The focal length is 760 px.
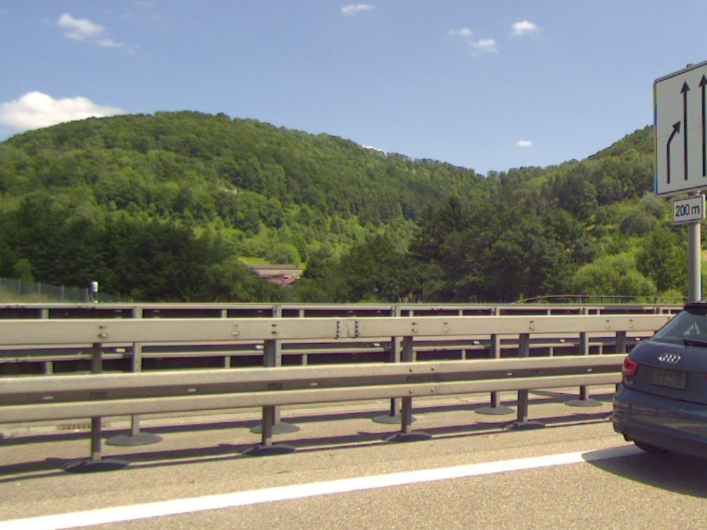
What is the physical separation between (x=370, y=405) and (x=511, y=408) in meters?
1.91

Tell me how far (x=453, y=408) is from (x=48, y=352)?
162 inches

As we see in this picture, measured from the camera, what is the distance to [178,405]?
6.34 metres

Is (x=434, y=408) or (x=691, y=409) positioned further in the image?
(x=434, y=408)

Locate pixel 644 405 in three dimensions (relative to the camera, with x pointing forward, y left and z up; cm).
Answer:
(504, -203, -95)

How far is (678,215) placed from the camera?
951 cm

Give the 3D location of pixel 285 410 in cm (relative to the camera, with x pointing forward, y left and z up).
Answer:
(887, 74, -159)

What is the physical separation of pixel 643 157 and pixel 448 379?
4.70 meters

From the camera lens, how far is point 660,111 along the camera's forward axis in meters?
9.92

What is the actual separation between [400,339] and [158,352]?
2.37m

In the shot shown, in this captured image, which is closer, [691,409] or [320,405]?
[691,409]

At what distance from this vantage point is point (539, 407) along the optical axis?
8.76 meters

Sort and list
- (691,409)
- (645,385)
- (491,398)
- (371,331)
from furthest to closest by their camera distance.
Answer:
(491,398) → (371,331) → (645,385) → (691,409)

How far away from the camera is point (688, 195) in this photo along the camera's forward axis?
30.6ft

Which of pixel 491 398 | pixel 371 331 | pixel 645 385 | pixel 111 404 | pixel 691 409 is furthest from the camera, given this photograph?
pixel 491 398

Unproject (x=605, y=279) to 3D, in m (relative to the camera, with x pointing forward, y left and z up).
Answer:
(72.98, -25.16, -1.37)

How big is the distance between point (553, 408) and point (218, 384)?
4.08m

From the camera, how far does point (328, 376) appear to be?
6870mm

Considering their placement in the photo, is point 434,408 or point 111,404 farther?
point 434,408

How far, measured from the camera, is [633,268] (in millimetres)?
72097

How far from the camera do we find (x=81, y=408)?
6113 millimetres

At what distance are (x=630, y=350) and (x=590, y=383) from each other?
0.38 m

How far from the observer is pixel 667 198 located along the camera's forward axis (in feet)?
31.9
